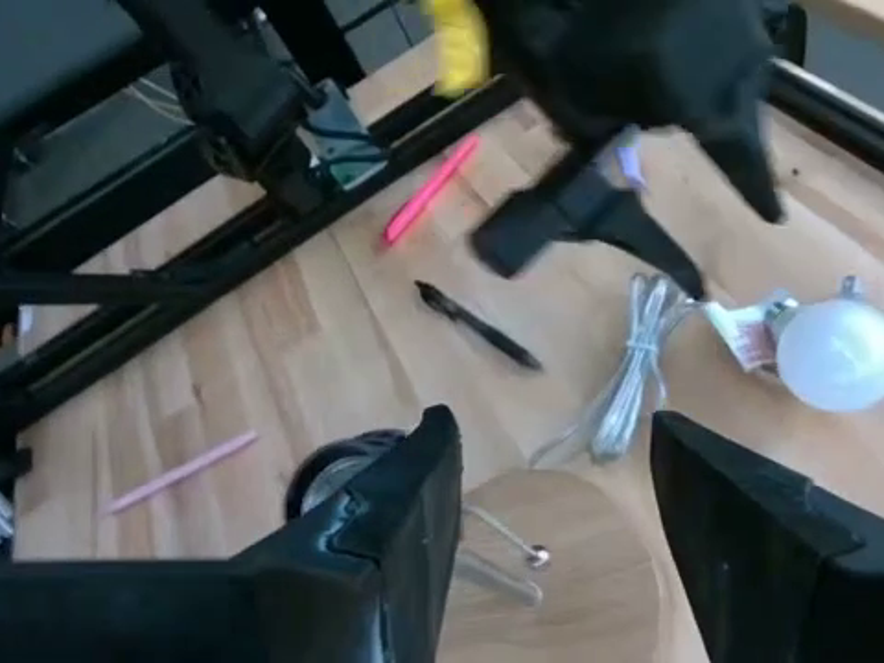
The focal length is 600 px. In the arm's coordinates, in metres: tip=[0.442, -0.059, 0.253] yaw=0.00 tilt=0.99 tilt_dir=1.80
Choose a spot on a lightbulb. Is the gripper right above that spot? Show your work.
Lightbulb: at (842, 356)
Going straight down, the gripper lands at: (675, 616)
Error right in the image: about 0.102 m
Error up in the image: about 0.116 m
Image right, in the arm's axes = (cos(yaw), sin(yaw)) = (cos(0.00), sin(0.00)) = (1.000, 0.000)
Image up, in the arm's axes = (-sin(yaw), cos(yaw)) = (0.000, 1.000)
Move = error right * image right + error up * image up = 0.102 * (1.000, 0.000) + 0.116 * (0.000, 1.000) = (0.102, 0.116) m
Target = tip + move = (0.442, -0.059) + (0.102, 0.116) = (0.544, 0.057) m
Length of the move = sqrt(0.102^2 + 0.116^2) = 0.154 m
Lined up (within 0.02 m)? 0.154 >= 0.02, so no
